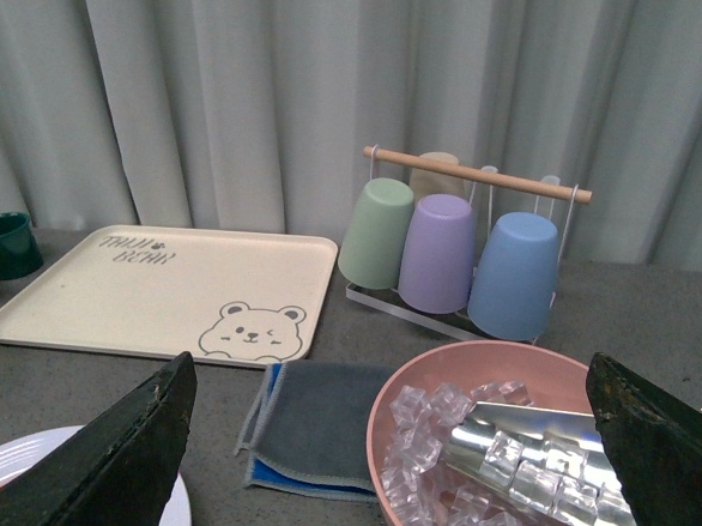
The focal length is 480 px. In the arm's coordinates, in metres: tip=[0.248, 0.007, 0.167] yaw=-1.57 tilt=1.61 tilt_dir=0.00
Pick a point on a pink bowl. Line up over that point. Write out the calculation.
Pink bowl: at (554, 378)
Where the gripper would land: below the image
Gap right in the image ≈ 0.151 m
Gap up in the image ≈ 0.207 m
Image right, in the arm's axes = (cos(yaw), sin(yaw)) = (cos(-1.57), sin(-1.57)) = (0.001, -1.000)
Image up, in the arm's axes = (-sin(yaw), cos(yaw)) = (1.000, 0.001)
Move = gap right · image right + gap up · image up = 0.151 · (0.001, -1.000) + 0.207 · (1.000, 0.001) = (0.207, -0.151) m
New position = tip + move = (0.248, 0.007) + (0.207, -0.151) = (0.455, -0.144) m
Distance to move = √(0.207² + (-0.151)²) = 0.256 m
Lined up already (within 0.02 m)? 0.256 ≥ 0.02, so no
